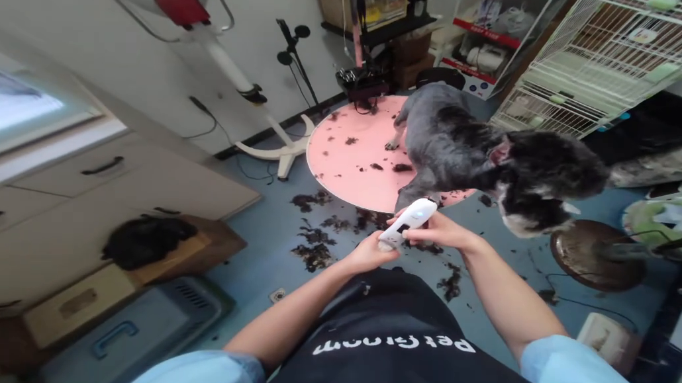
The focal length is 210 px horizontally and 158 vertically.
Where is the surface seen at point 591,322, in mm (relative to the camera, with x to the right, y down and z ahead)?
(1402, 988, 876)

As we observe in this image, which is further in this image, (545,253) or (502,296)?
(545,253)

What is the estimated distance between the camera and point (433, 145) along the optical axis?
1.212 ft

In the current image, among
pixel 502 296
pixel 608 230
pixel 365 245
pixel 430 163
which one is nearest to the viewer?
pixel 502 296

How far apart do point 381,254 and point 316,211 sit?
1.249m

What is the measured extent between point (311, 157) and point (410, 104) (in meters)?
0.444

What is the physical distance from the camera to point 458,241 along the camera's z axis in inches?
11.19

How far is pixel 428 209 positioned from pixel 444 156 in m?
0.139

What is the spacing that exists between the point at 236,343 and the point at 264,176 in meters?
1.686

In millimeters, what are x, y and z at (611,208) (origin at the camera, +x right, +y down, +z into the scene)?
(2134, 171, 1243)

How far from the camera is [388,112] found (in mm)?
868

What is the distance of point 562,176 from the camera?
7.54 inches

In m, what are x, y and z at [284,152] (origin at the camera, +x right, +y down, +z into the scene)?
(-0.389, -0.370, 1.662)

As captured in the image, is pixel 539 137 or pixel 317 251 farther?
pixel 317 251

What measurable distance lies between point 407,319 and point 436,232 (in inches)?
6.57

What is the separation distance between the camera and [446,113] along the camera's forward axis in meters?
0.393

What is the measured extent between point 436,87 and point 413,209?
41.5 cm

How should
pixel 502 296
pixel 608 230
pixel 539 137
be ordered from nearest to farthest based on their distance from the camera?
pixel 539 137 → pixel 502 296 → pixel 608 230

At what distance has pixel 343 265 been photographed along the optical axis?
372 mm

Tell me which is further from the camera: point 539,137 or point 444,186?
point 444,186

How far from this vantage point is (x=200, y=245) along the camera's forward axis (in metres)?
1.391

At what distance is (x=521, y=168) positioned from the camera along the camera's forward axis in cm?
22.2

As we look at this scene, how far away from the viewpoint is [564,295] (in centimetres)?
97.4
